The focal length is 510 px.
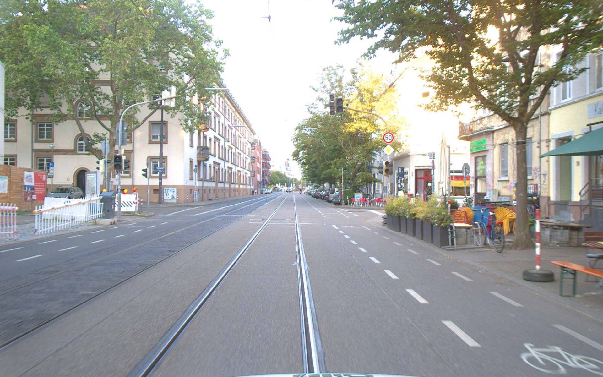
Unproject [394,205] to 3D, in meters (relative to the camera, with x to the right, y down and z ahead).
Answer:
(3.56, 0.78, 20.51)

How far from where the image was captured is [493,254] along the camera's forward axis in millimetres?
11742

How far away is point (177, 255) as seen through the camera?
34.8 ft

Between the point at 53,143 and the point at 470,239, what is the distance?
41.8 metres

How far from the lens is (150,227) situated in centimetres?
1853

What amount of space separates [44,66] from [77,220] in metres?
21.7

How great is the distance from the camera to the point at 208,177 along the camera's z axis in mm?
60862

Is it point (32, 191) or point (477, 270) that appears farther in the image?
point (32, 191)

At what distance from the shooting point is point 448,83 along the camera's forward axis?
1471cm

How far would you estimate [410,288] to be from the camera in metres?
7.43

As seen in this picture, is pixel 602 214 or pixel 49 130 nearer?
pixel 602 214

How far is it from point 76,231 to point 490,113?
70.9 ft

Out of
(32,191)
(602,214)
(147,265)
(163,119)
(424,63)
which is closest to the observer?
(147,265)

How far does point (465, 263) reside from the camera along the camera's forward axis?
1034 cm

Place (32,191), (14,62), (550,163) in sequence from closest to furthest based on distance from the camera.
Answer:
(550,163)
(32,191)
(14,62)

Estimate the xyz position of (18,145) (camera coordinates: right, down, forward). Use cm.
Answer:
(-2737, -361, 4811)

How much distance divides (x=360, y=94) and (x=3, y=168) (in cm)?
3316

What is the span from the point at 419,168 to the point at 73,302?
4197 cm

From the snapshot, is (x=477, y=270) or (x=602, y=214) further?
(x=602, y=214)

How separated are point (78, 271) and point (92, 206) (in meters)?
14.3

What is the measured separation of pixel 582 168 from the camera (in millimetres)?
19069

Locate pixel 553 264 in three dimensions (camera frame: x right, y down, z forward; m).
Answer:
(4.46, 1.36, 9.14)

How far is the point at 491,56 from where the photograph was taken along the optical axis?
13570 mm
